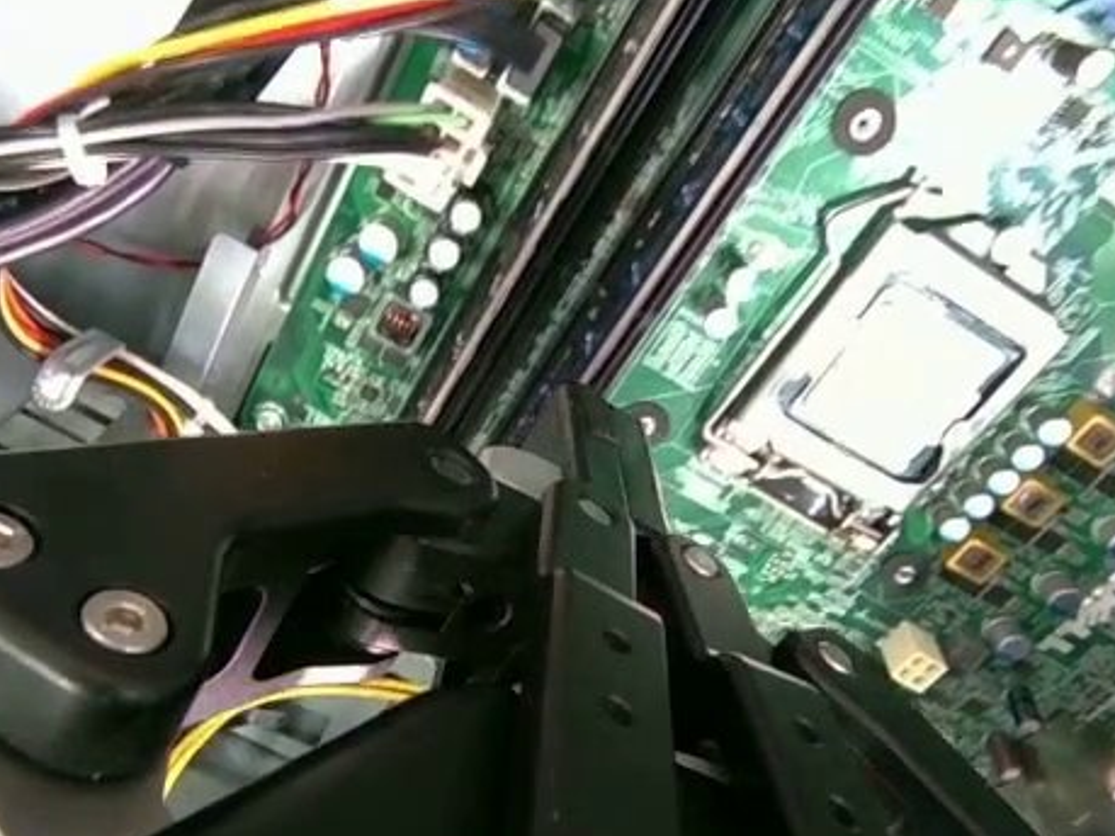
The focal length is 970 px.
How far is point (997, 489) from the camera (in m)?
0.21
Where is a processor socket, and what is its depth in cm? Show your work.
Position in the image: (912, 346)
Endpoints: (802, 471), (986, 263)
Apparent size = sqrt((986 - 802)^2 + (471 - 263)^2) = 278 px
Physical size: about 5.5 cm
Distance = focal length * physical size / apparent size = 970 * 5.5 / 278 = 19.2 cm
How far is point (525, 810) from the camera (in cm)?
7.1
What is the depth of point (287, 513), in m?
0.10
